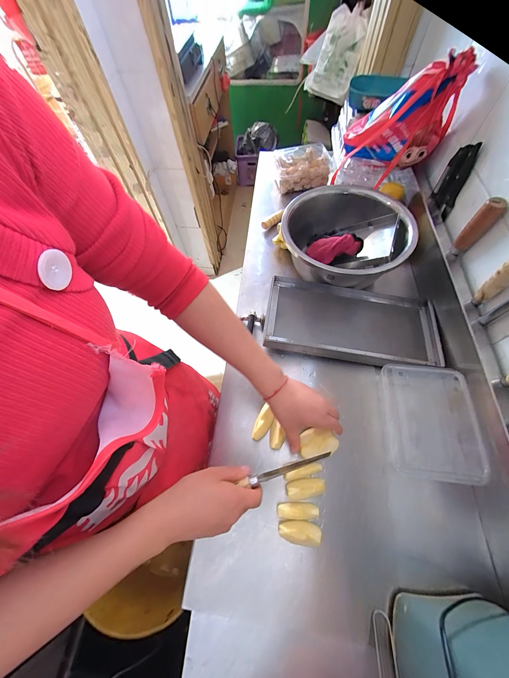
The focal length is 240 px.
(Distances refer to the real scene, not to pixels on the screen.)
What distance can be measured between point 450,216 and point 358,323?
1.047 ft

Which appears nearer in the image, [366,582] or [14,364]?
[14,364]

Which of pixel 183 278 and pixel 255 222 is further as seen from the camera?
pixel 255 222

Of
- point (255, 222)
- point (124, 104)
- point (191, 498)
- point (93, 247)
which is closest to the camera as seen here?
point (93, 247)

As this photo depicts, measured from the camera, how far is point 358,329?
0.53 m

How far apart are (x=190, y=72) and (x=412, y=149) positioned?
1180 millimetres

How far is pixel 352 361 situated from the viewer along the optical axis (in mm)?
482

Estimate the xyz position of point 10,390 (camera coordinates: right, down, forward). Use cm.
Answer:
(-15.5, 3.3, 15.4)

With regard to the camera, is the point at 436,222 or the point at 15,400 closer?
the point at 15,400

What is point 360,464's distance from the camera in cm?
41.6

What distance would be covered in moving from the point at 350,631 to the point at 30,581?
38.9 centimetres

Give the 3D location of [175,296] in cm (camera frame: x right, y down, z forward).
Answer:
(-10.3, -5.6, 32.0)

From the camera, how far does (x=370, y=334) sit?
52.8cm

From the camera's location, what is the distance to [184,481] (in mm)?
295

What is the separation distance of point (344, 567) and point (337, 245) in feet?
1.83

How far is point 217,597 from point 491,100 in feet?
3.09

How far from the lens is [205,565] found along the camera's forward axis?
0.36 m

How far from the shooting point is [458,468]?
0.35 m

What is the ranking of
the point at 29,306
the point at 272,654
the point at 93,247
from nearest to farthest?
the point at 29,306 < the point at 93,247 < the point at 272,654

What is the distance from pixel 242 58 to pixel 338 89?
1106 mm

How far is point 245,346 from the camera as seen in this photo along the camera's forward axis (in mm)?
354

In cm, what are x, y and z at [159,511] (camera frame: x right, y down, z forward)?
(-10.5, 19.2, 27.0)

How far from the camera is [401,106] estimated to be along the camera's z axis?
1.749 feet
